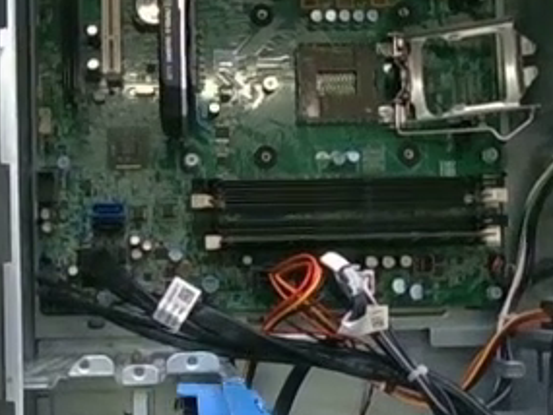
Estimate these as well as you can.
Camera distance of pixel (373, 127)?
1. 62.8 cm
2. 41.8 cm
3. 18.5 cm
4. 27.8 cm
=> 2
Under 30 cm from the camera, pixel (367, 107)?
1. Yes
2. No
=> 2
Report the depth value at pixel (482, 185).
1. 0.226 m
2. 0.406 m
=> 2
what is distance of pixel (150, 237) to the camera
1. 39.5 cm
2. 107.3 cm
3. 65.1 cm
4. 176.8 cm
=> 1
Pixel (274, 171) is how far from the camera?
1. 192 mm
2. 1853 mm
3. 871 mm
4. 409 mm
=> 4
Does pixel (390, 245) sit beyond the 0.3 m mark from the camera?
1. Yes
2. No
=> 1
